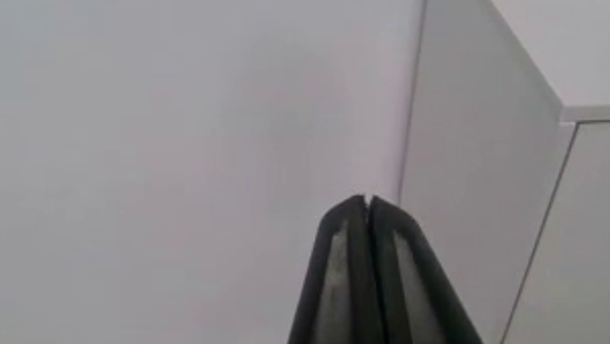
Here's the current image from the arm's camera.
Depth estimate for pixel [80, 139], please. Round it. approx. 0.52 m
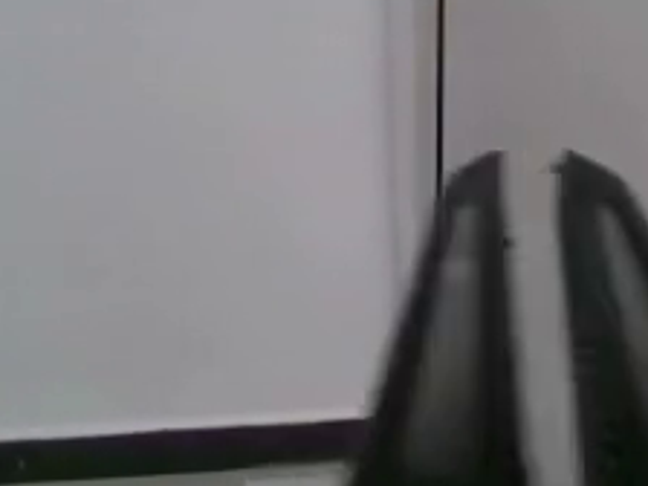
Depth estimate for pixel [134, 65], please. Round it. approx. 0.58 m
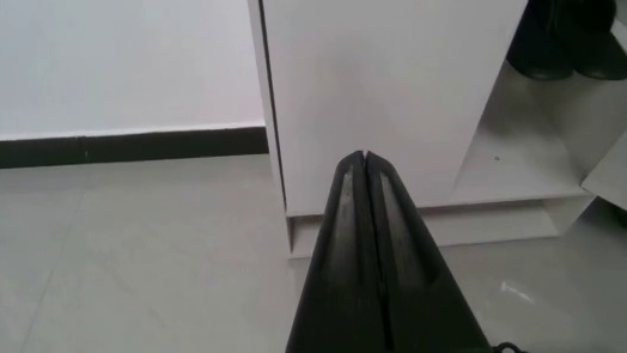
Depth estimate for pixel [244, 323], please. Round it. approx. 0.50 m
